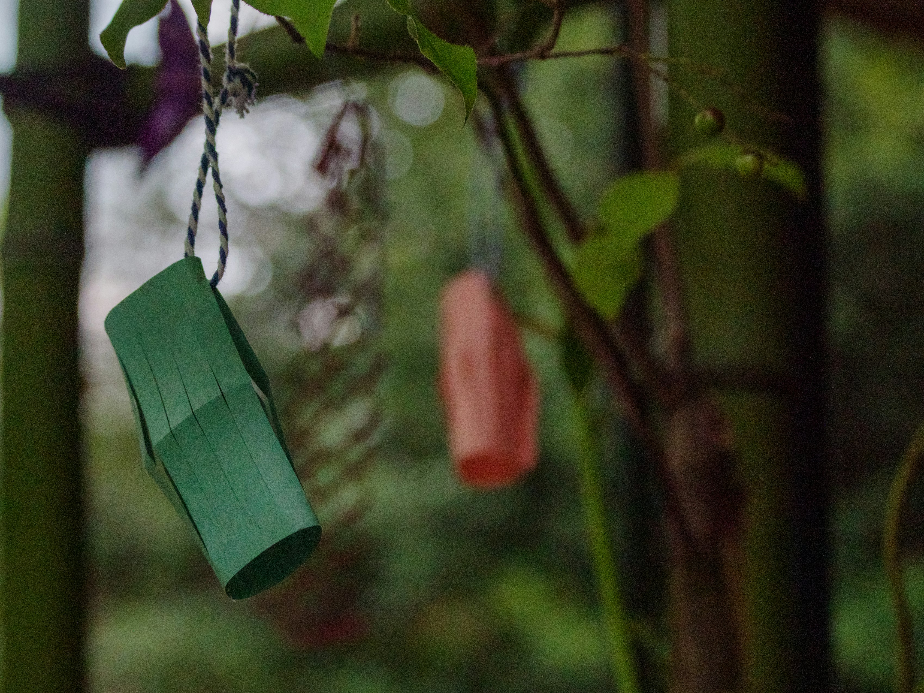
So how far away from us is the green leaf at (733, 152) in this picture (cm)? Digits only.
30.2
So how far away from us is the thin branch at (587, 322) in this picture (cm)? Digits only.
32.7
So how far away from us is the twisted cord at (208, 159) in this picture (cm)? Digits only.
21.7
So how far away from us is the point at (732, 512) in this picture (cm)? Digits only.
35.2
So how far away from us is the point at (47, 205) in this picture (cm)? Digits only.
39.1
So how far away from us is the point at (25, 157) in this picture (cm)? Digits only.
38.9
